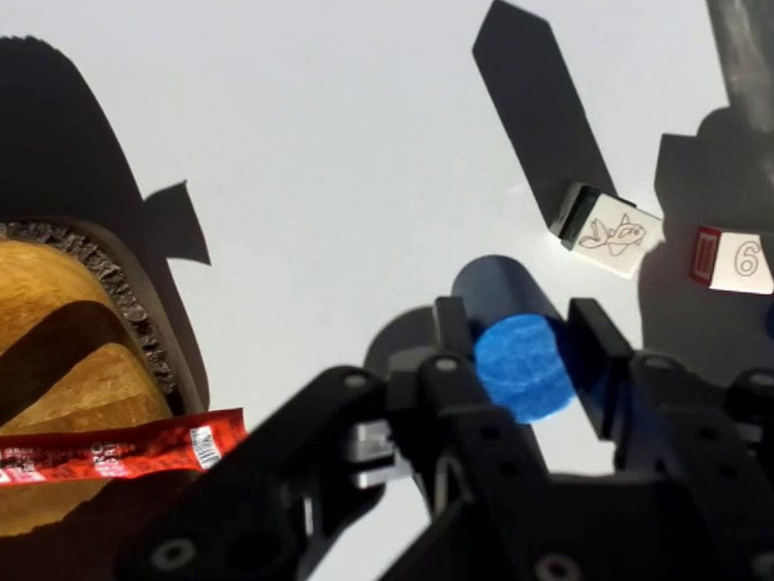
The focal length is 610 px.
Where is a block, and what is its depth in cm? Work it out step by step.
Location: (731, 269)
Edges: (730, 290), (739, 232)
Apparent size = √((739 − 730)² + (290 − 232)²) = 59 px
True size ≈ 2.9 cm
Distance = focal length × true size ÷ apparent size = 610 × 2.9 ÷ 59 = 30.0 cm
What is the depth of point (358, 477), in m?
0.119
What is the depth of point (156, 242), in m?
0.354
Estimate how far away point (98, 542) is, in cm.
37.1
